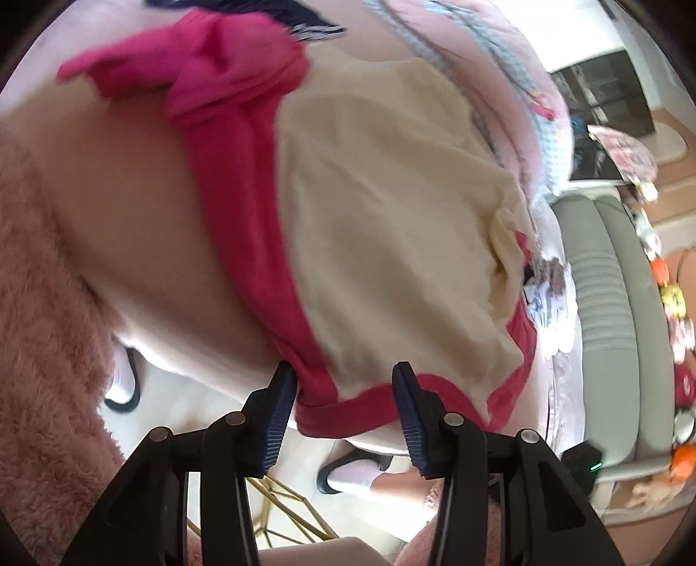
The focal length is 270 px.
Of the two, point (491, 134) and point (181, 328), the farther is point (491, 134).
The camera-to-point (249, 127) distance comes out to 5 in.
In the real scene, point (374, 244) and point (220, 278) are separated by 4 in, point to point.
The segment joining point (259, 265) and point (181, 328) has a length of 2 in.
